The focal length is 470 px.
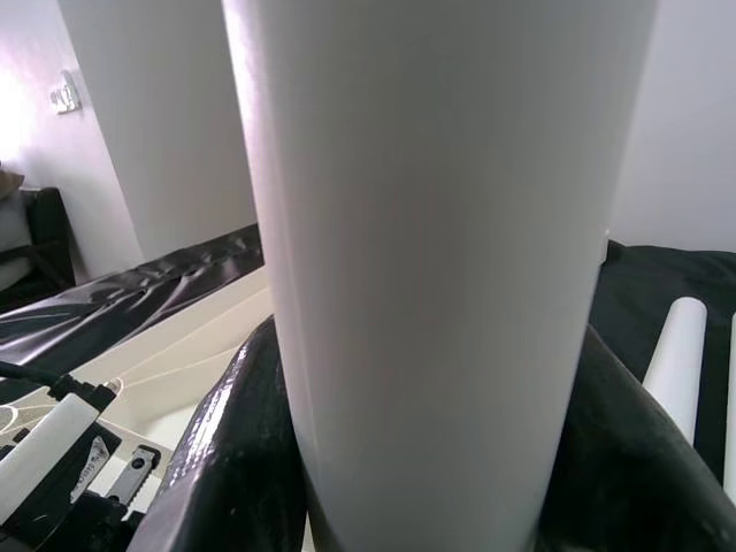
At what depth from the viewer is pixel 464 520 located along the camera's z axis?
5.6 cm

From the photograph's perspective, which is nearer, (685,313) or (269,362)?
(269,362)

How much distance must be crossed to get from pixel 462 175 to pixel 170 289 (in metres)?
0.686

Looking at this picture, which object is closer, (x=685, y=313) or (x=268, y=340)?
(x=268, y=340)

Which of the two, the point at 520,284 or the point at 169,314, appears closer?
the point at 520,284

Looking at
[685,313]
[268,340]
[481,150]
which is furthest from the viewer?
[685,313]

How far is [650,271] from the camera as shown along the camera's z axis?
1.678 ft

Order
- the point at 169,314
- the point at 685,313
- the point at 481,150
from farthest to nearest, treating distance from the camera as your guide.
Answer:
the point at 169,314 > the point at 685,313 > the point at 481,150

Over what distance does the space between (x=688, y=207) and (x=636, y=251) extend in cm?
7.0

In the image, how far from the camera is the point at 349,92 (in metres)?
0.048

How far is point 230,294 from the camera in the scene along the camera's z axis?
54.1cm

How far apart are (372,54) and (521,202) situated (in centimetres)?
2.3

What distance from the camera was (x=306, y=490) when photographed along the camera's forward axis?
2.44 inches

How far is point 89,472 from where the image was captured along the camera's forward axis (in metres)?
0.174

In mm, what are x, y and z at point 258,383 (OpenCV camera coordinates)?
(-15, 16, 63)

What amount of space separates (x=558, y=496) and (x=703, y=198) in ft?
1.890

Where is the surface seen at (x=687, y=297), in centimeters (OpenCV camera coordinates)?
(30.7, 2.8, 44.4)

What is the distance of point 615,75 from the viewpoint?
0.049 metres

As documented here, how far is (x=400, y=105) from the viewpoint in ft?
0.157

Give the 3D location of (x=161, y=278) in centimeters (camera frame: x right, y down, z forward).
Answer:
(-31.7, 1.6, 71.3)

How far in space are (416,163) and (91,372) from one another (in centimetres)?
43.0

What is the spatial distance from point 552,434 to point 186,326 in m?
0.477

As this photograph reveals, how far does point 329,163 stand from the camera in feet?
0.171
